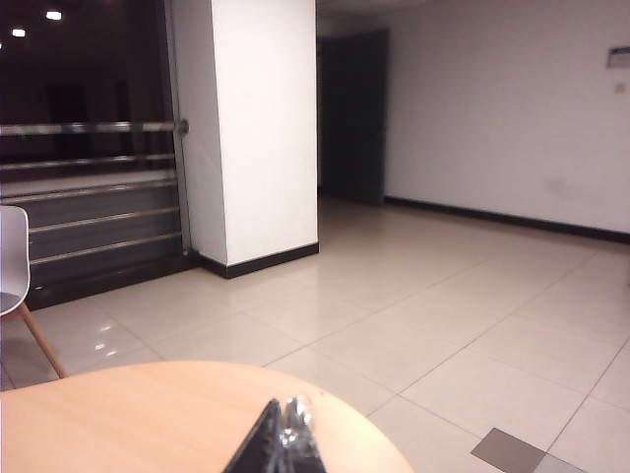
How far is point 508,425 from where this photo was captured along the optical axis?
1766 millimetres

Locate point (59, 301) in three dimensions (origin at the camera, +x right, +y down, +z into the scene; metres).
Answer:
(-1.719, 0.433, 2.962)

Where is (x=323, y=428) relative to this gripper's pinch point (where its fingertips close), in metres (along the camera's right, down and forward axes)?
(0.013, 0.255, 0.584)

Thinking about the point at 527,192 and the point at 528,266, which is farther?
the point at 527,192

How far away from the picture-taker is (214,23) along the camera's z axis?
286.3 centimetres

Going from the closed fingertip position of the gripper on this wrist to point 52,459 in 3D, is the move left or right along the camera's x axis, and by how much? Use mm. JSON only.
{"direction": "left", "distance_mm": 363}

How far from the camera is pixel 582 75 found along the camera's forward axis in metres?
3.996

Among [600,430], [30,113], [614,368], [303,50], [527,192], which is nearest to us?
[600,430]

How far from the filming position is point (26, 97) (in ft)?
9.108

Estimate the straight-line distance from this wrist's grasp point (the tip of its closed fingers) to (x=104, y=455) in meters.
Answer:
0.665

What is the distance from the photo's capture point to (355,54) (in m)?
5.407

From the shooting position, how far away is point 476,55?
459.7 cm

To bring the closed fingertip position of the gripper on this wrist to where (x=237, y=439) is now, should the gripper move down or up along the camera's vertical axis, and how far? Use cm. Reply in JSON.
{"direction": "down", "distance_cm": 26.1}

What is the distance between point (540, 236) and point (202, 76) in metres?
3.411

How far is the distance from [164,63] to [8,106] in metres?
1.043

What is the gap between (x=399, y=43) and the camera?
5.161m

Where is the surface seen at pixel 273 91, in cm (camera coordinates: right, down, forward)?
(-34.6, -104.6, 326.1)

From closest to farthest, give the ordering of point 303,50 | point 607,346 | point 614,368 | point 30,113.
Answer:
point 614,368
point 607,346
point 30,113
point 303,50

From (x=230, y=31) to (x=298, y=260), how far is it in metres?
1.784

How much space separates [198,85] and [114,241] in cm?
127.5

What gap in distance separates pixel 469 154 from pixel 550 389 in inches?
130.67

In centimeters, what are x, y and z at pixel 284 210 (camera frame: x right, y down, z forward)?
(-28.5, -19.7, 356.0)

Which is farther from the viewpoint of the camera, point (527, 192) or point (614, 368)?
point (527, 192)

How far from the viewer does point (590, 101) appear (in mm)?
3992

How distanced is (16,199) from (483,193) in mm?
4184

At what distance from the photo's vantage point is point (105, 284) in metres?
3.154

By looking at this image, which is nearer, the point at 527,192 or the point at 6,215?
the point at 6,215
